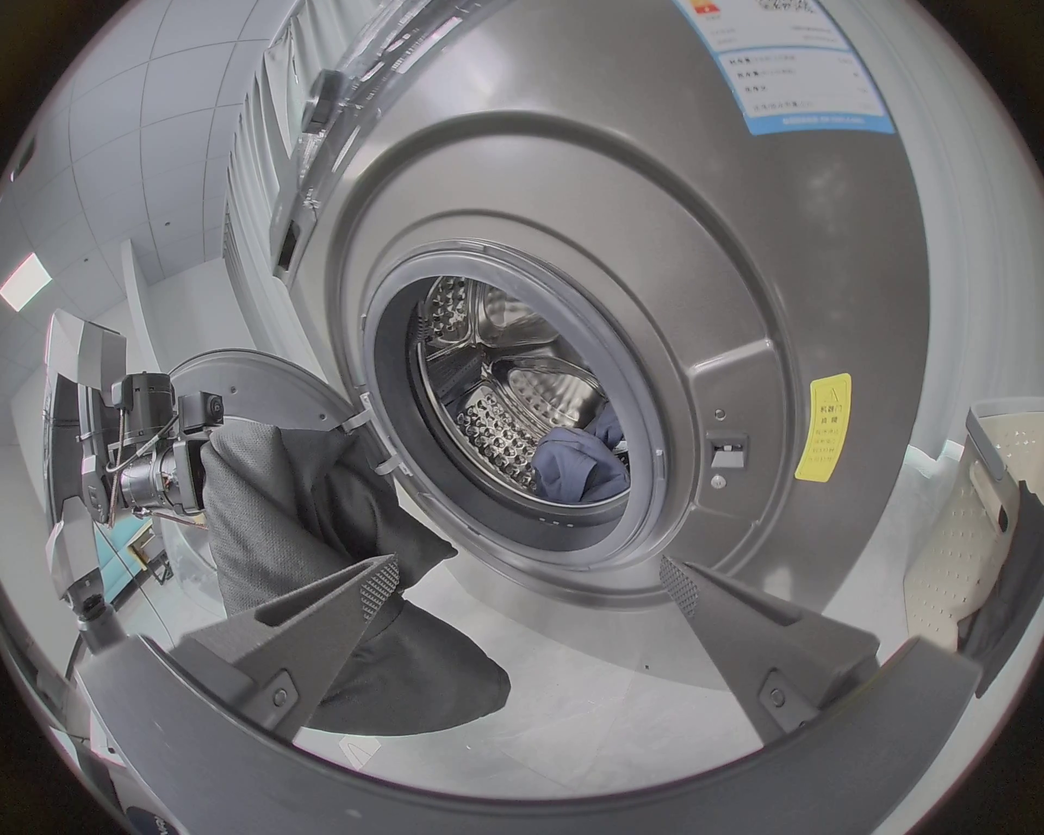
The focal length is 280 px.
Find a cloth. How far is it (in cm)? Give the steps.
Position in the image: (578, 468)
Edge pixels: (532, 465), (611, 451)
Size in the image = √((611 − 532)² + (465 − 451)²) = 80 px
Actual size ≈ 10.3 cm
Depth = focal length × actual size / size in the image = 280 × 10.3 / 80 = 36.0 cm
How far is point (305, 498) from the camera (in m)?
0.15
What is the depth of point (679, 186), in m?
0.08
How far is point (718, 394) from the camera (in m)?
0.12
